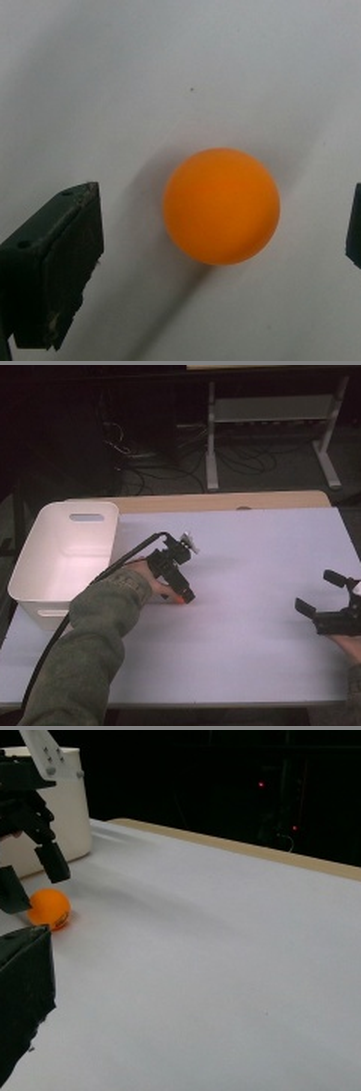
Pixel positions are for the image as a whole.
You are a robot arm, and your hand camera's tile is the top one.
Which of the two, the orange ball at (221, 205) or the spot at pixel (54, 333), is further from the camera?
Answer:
The orange ball at (221, 205) is the farther one.
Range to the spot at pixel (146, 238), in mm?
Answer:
It's 141 mm away.
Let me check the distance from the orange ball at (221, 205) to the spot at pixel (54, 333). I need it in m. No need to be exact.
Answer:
They're about 0.06 m apart.
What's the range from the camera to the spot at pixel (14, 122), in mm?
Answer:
I'd say 140 mm.
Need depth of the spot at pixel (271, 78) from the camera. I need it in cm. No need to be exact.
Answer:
Roughly 14 cm.
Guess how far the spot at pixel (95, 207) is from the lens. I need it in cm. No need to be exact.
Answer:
Maybe 9 cm.
